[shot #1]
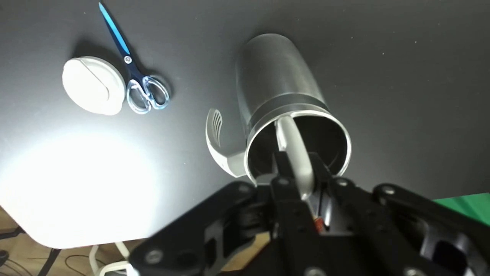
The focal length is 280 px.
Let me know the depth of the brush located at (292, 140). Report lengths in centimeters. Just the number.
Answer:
16.8
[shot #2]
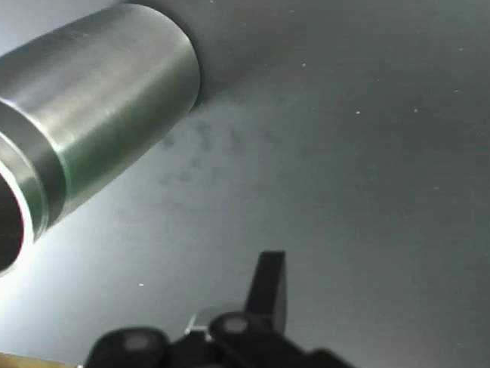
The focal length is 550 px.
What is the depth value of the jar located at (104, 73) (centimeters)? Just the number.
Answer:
34.1
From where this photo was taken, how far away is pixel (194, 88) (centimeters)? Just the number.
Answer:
45.2
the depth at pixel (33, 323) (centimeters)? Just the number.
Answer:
63.7
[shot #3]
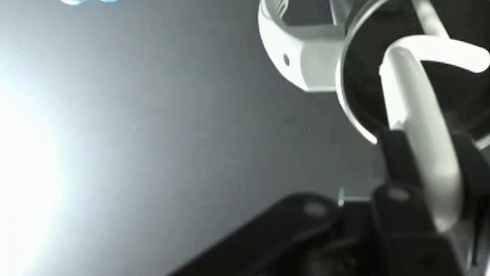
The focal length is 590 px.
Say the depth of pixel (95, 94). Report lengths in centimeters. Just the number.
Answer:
54.7
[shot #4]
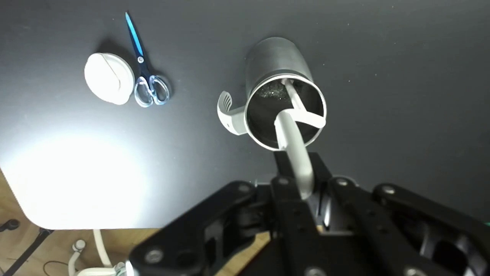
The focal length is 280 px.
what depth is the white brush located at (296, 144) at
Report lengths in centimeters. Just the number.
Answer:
16.3
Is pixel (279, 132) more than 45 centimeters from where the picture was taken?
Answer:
No.
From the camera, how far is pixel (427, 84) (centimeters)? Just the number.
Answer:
50.4
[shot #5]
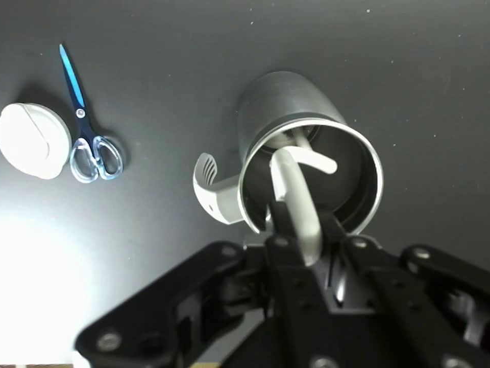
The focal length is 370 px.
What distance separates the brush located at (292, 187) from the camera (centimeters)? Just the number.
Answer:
17.0
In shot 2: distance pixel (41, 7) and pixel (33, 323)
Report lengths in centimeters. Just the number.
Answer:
34.0
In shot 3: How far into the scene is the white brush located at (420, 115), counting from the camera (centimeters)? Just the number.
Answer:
15.9
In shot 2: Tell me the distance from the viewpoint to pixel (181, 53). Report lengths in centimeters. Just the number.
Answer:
42.9
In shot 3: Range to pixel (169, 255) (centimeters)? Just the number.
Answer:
63.3
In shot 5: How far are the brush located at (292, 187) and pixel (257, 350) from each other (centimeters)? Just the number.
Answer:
9.5
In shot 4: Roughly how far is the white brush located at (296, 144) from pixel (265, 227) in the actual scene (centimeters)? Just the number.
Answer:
5.7
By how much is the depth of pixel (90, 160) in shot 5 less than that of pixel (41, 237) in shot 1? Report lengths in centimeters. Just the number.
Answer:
17.3
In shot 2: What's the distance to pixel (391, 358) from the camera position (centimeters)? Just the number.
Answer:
55.5
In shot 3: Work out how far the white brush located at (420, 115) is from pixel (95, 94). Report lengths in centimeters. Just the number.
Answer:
42.9
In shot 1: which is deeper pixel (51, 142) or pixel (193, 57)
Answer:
pixel (51, 142)
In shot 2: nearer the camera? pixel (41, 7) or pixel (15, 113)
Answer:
pixel (15, 113)
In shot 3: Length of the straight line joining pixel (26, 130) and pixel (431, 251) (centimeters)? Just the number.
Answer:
53.1
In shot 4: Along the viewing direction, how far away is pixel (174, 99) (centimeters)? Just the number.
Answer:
53.6
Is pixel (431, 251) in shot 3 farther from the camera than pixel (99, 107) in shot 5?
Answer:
No.
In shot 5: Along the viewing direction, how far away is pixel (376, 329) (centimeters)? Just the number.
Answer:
9.2
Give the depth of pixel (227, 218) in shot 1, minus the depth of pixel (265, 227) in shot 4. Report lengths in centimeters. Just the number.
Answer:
-2.1
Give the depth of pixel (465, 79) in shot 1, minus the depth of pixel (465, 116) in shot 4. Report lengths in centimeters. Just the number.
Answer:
-8.2
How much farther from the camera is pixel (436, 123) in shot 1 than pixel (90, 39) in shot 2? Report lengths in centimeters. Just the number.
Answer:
13.5
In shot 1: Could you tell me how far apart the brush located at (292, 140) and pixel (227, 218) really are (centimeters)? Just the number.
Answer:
7.8
